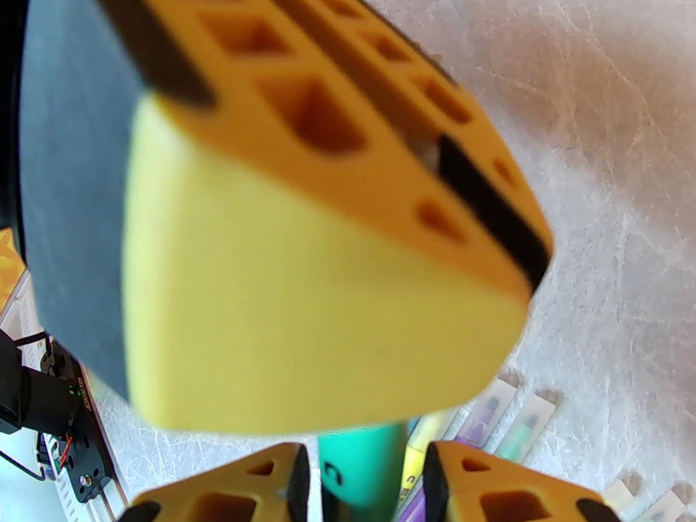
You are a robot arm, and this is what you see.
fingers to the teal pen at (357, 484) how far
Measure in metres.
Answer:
0.013 m.
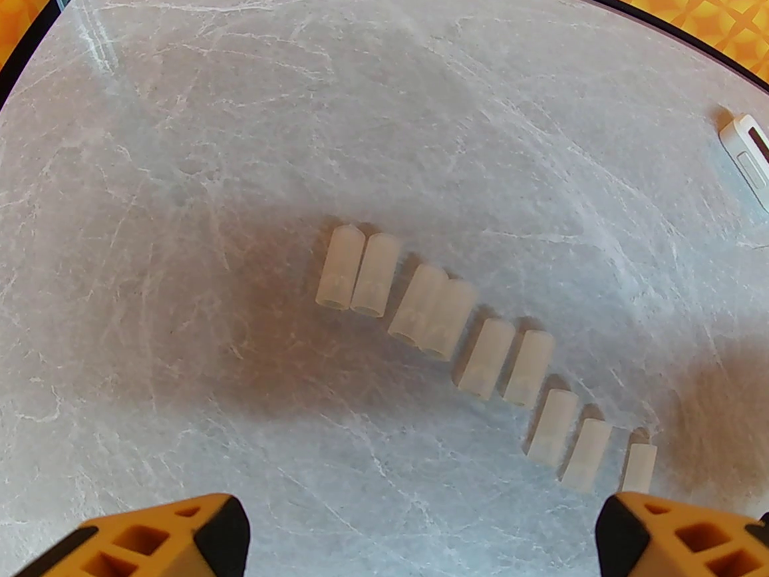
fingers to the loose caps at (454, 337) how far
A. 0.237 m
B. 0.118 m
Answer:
B. 0.118 m
